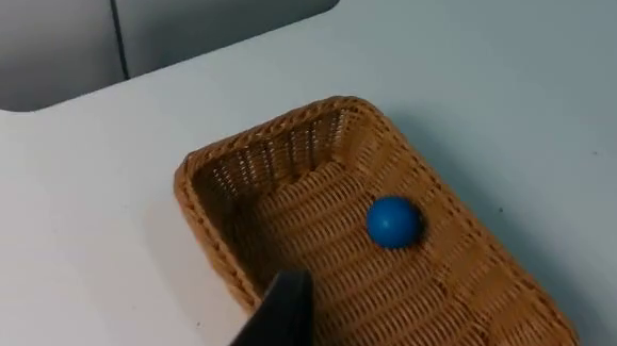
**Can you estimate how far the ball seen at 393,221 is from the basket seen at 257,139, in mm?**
Roughly 133 mm.

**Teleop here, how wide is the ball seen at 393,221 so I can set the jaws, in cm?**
Maybe 5.1 cm.

